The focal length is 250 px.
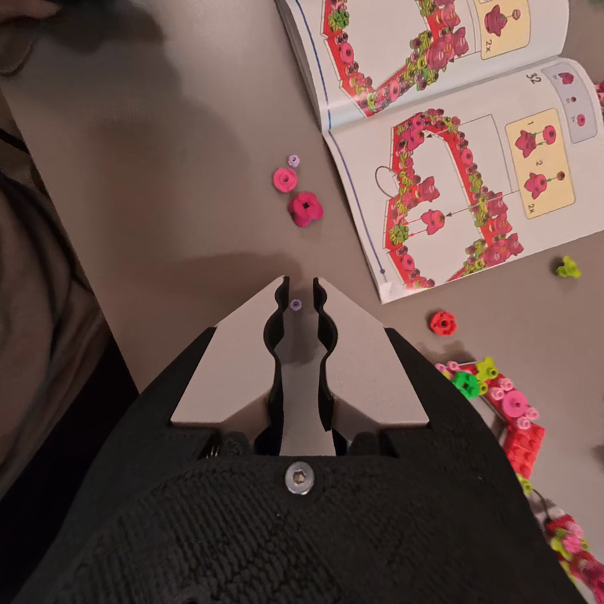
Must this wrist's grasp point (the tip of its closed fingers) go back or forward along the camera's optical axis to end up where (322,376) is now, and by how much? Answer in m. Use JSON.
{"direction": "back", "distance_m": 0.076}

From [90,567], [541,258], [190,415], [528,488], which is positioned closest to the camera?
[90,567]

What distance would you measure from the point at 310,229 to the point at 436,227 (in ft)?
0.278

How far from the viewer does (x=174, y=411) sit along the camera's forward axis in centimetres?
6.7

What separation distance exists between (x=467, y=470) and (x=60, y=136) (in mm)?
280

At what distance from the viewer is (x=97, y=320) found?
240 millimetres

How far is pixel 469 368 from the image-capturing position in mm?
155

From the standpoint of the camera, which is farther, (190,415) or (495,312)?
(495,312)

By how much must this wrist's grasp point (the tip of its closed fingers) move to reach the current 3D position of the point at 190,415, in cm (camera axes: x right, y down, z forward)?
(-2.9, 4.3, -8.7)

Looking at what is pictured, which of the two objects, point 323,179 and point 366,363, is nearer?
point 366,363

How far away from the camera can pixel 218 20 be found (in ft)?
0.581

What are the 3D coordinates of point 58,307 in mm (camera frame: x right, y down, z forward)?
(-211, 5, 219)

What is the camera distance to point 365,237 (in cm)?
16.9

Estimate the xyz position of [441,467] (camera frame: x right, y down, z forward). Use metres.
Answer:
(0.030, 0.036, 0.055)

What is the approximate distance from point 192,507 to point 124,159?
0.214 meters

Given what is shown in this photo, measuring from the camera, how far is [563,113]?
0.163 m

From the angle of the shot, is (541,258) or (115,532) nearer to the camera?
(115,532)

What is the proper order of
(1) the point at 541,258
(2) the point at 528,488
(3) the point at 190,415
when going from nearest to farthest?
1. (3) the point at 190,415
2. (2) the point at 528,488
3. (1) the point at 541,258

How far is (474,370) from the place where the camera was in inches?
6.07

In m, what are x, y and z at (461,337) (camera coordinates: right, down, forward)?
(0.107, 0.024, 0.170)

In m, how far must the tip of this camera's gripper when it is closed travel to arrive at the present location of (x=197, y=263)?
0.075

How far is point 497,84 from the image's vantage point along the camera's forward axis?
168mm

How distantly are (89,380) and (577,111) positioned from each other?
0.430 m

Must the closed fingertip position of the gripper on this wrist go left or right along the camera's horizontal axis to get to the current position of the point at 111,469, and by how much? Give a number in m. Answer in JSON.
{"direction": "left", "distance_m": 0.041}

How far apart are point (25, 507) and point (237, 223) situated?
303mm

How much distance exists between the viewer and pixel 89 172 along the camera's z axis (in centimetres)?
17.5

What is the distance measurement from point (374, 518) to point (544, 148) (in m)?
0.234
